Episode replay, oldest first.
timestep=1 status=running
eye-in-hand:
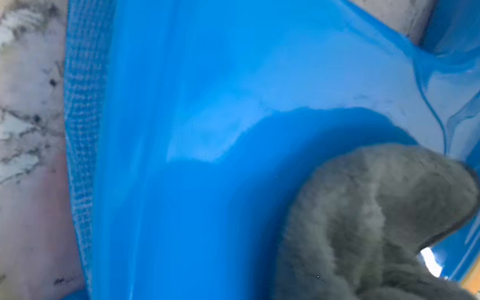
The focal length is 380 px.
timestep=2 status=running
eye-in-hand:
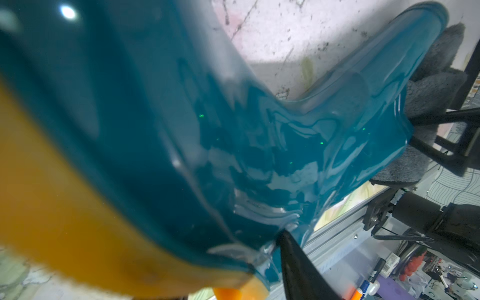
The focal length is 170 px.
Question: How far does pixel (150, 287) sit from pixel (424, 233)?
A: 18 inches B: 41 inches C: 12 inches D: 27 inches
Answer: A

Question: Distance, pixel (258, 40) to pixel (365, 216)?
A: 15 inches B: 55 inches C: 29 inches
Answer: A

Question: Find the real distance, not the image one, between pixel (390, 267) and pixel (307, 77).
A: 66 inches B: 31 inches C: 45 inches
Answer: B

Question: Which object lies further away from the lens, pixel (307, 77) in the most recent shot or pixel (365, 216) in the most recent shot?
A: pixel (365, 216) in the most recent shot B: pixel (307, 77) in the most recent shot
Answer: A

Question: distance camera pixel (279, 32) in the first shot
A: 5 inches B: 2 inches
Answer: A

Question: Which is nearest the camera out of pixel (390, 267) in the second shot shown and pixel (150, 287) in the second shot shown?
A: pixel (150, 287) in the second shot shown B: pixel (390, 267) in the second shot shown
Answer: A

